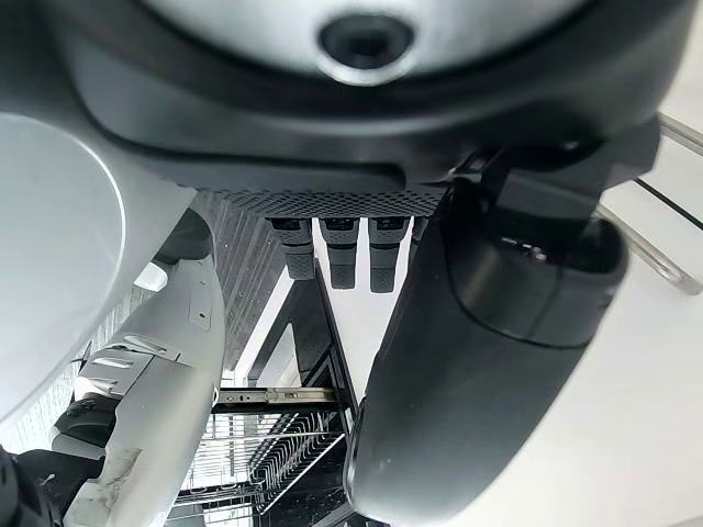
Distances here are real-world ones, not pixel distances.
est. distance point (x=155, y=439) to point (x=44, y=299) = 15 cm.
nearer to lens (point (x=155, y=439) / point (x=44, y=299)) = Point (x=44, y=299).
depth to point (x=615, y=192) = 29 cm.
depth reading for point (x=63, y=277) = 13 cm.
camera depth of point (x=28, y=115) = 8 cm.
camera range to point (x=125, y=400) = 23 cm.
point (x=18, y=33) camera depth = 5 cm.
